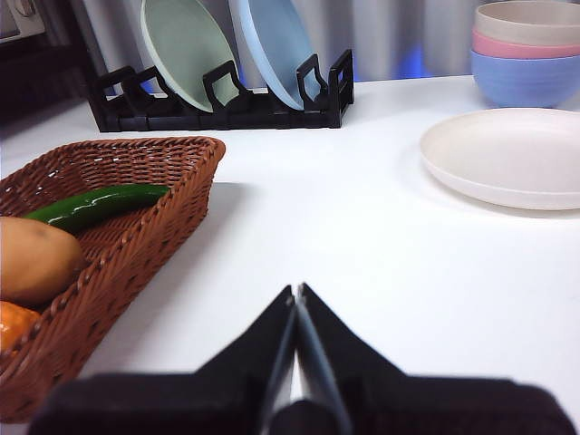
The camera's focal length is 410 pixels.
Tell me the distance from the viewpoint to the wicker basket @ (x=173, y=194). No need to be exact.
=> About 30 centimeters
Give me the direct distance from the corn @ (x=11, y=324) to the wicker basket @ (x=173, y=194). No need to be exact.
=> About 13 centimeters
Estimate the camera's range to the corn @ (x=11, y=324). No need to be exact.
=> About 22 centimeters
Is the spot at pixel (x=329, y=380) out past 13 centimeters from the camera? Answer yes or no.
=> No
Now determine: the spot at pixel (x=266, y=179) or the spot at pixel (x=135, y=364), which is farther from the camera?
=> The spot at pixel (x=266, y=179)
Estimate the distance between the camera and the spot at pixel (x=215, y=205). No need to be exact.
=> About 42 centimeters
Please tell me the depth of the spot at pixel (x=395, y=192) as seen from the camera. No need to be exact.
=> About 40 centimeters
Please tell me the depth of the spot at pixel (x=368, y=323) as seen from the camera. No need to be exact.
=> About 26 centimeters
